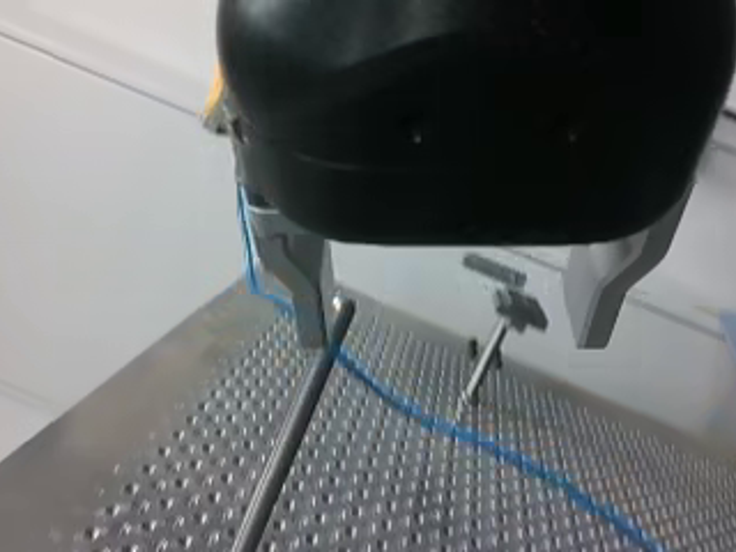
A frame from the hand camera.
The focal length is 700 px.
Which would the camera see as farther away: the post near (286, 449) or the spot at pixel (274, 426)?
spot at pixel (274, 426)

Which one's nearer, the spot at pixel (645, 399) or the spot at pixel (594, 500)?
spot at pixel (594, 500)

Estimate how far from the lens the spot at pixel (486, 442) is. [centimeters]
57.8

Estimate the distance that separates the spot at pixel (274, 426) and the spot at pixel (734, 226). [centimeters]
120.9

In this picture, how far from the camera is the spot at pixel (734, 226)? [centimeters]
137.2

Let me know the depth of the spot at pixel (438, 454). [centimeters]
53.2

